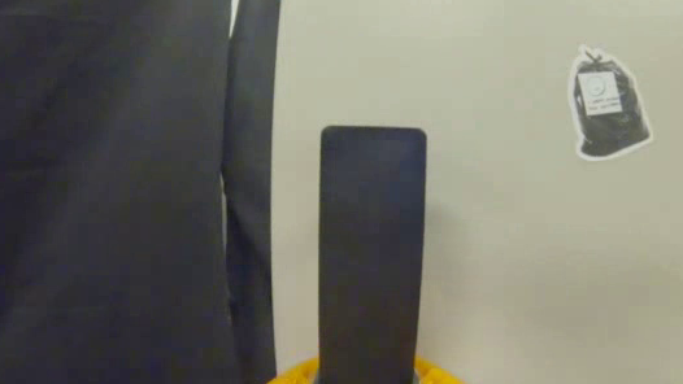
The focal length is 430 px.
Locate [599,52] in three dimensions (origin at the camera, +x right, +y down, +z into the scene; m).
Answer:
(0.093, -0.059, 0.124)

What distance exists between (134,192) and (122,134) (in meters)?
0.162

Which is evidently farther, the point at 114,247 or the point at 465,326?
the point at 114,247

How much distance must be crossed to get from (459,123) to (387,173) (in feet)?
0.146

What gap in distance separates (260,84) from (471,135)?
0.952 meters

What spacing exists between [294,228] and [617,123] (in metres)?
0.129

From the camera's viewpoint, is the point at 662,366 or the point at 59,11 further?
the point at 59,11

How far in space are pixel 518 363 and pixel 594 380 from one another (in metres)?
0.033

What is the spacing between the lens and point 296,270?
15.9 centimetres

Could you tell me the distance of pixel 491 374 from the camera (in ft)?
0.450

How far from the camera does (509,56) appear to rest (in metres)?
0.138

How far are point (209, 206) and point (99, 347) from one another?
1.670 ft

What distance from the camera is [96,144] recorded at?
2.852 ft

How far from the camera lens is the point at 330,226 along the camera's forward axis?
0.399 ft

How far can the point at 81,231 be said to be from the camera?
0.864m

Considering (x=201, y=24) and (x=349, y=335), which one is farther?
(x=201, y=24)

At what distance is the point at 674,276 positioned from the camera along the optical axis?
112mm

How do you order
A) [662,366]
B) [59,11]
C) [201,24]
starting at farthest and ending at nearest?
[201,24], [59,11], [662,366]

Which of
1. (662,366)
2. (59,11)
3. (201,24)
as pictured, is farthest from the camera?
(201,24)

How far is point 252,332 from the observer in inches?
41.73

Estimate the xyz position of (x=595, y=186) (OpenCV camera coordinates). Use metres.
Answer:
(0.088, -0.003, 0.126)

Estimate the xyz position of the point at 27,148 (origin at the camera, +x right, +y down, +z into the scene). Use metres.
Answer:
(-0.754, -0.123, 0.790)

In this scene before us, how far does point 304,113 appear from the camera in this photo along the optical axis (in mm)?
161
